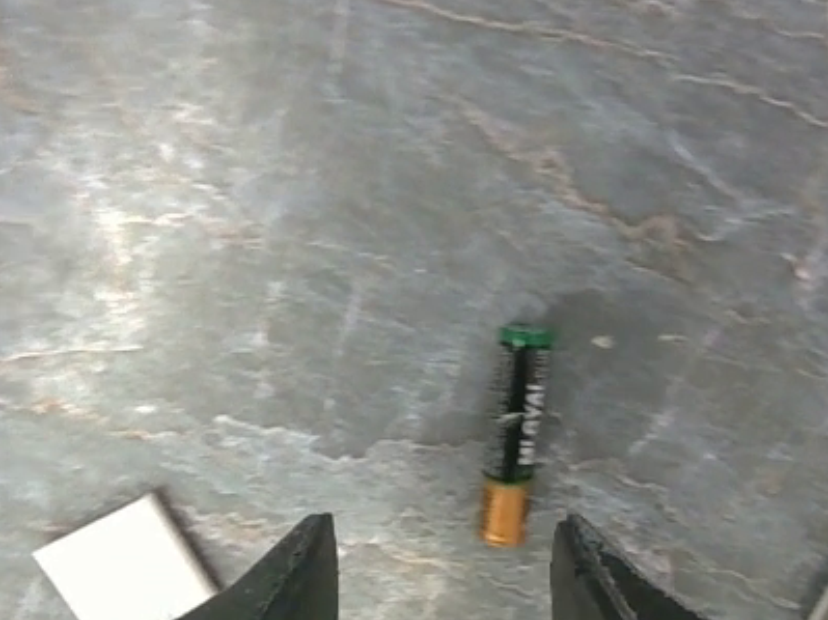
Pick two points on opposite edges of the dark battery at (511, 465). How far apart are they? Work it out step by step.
Physical size: about 4.3 cm
Edges: (503, 543), (527, 327)
Size in pixels = sqrt((527 - 503)^2 + (543 - 327)^2) = 217 px
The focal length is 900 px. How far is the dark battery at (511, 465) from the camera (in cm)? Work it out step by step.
Depth = focal length * physical size / size in pixels = 900 * 4.3 / 217 = 17.8 cm
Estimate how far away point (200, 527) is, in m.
0.18
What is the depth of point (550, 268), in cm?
16.6
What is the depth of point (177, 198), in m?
0.17
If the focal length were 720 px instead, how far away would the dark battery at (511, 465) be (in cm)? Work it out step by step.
Depth = focal length * physical size / size in pixels = 720 * 4.3 / 217 = 14.3 cm
